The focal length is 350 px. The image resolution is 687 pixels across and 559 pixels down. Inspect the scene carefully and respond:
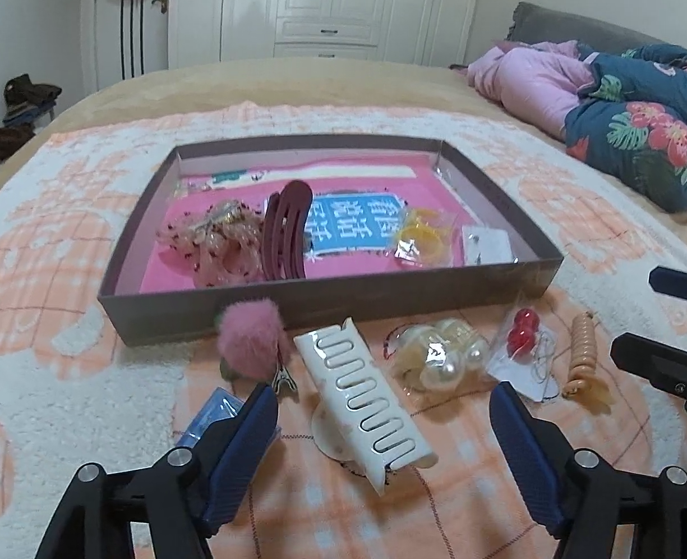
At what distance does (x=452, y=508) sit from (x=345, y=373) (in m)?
0.08

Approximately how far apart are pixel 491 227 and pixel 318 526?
0.28 metres

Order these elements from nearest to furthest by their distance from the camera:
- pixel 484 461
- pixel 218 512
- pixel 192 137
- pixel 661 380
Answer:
pixel 218 512, pixel 661 380, pixel 484 461, pixel 192 137

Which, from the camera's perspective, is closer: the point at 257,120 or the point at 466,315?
the point at 466,315

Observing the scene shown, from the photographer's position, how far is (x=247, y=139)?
0.33 metres

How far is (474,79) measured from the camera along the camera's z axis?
1193 mm

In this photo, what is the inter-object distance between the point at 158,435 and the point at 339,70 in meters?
1.19

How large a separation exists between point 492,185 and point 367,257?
0.491 feet

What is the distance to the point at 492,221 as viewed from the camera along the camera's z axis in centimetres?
29.5

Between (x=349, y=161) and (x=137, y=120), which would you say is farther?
(x=137, y=120)

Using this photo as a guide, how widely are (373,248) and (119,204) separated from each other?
258 mm

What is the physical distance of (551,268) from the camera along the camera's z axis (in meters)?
0.21

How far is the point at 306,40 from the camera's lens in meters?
2.12

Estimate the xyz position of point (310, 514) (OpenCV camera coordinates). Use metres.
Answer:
(-0.016, 0.095, 0.117)

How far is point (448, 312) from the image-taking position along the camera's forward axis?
217 mm

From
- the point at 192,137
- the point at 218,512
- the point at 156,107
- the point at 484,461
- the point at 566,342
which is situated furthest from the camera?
the point at 156,107

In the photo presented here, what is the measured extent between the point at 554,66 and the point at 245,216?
37.20 inches

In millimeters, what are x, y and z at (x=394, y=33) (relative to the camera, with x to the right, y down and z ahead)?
(336, -1942, 2195)

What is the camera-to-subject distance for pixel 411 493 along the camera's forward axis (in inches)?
4.92

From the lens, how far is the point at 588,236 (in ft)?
1.04

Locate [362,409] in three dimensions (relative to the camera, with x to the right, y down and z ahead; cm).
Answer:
(0.7, 4.9, 12.3)

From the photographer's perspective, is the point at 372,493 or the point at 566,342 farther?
the point at 566,342

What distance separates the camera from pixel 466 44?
232.6 centimetres
